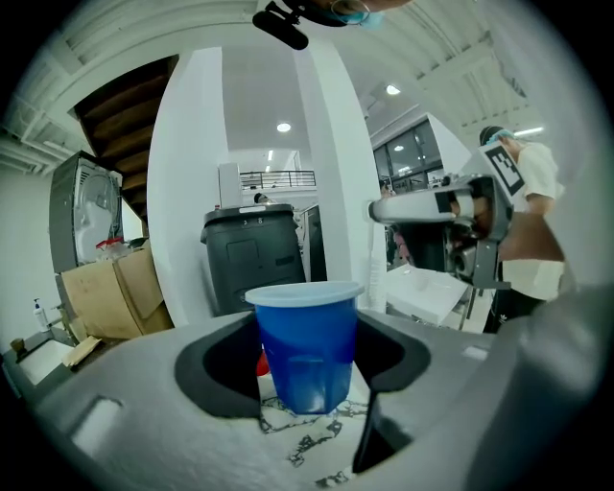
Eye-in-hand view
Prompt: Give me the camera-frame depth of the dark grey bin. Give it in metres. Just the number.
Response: 0.71

